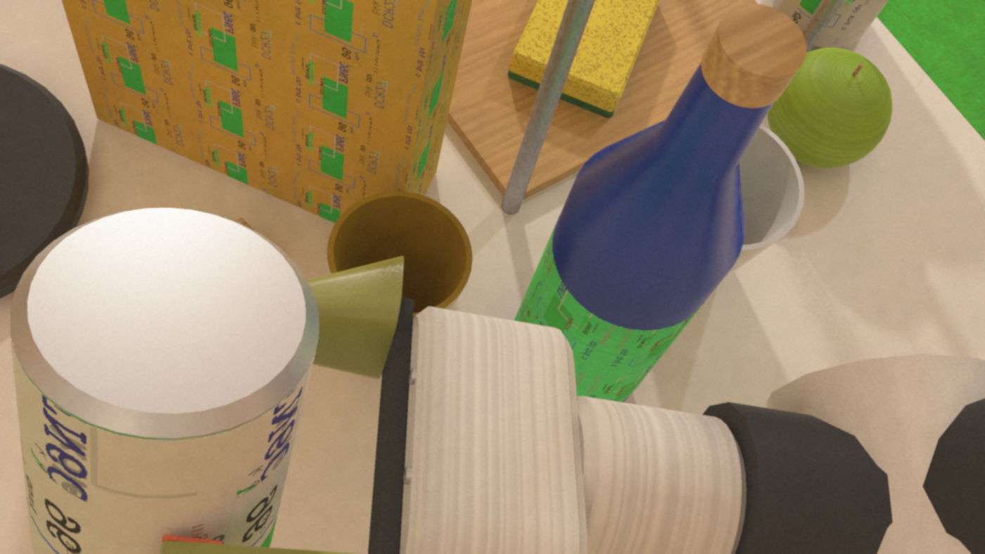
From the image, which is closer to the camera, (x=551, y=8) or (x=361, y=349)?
(x=361, y=349)

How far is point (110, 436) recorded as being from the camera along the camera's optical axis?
241 mm

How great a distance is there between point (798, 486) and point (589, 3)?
0.257m

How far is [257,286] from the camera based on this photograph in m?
0.273

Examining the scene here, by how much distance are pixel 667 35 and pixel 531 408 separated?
0.475m

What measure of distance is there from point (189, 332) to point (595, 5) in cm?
49.5

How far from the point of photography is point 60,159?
0.601m

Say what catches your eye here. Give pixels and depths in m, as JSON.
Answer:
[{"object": "bottle", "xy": [661, 211], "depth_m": 0.405}]

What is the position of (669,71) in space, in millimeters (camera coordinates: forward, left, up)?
(711, -119, 138)

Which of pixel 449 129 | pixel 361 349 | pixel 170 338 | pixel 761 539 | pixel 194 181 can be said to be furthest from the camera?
pixel 449 129

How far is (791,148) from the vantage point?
67.6 centimetres

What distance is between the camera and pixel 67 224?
588 millimetres

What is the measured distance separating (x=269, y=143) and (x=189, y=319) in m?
0.335

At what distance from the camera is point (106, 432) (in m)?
0.240

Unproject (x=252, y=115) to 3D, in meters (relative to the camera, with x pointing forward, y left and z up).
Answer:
(0.564, 0.128, 0.086)

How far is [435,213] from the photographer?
53.4 cm

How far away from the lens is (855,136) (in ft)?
2.143

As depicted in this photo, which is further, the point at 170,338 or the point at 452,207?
the point at 452,207
